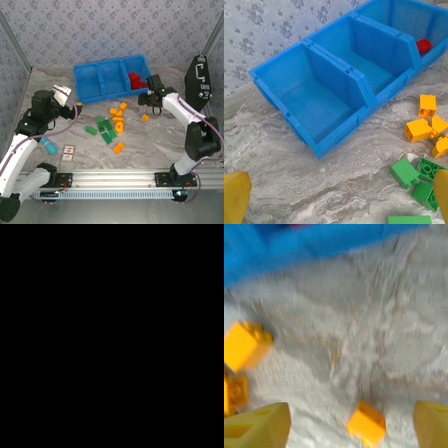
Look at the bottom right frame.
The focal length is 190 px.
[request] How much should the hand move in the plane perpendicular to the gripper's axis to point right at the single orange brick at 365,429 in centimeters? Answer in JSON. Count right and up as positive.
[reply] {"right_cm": 1.3, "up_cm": -7.4}
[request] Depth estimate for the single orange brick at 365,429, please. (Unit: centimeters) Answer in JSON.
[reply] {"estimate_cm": 17.0}
